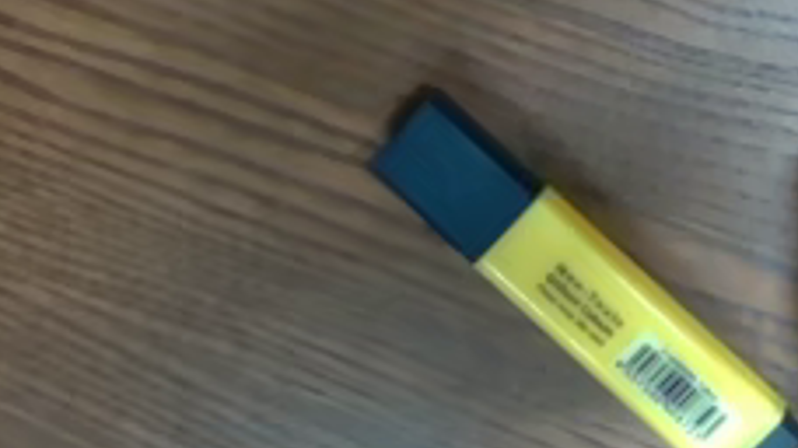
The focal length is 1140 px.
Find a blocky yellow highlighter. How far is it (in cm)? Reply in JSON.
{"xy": [467, 187], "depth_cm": 25.1}
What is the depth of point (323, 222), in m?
0.273
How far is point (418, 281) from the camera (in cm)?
27.3
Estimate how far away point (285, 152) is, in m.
0.271
